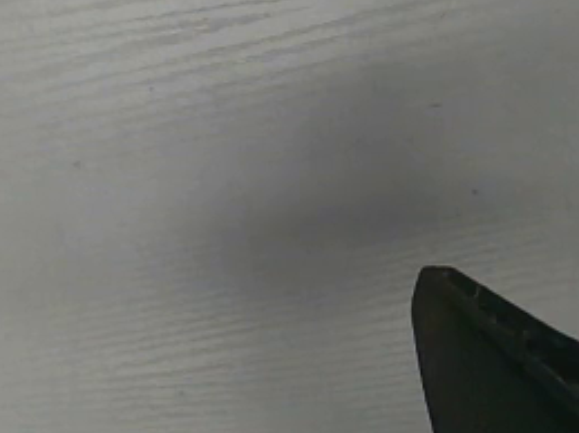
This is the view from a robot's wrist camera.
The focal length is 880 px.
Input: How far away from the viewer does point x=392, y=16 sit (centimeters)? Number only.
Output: 23.9
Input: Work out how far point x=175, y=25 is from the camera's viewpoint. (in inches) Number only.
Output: 9.5
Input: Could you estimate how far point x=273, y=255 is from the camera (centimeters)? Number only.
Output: 25.2
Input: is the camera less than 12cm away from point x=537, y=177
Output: No
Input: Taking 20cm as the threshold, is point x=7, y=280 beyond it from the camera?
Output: Yes
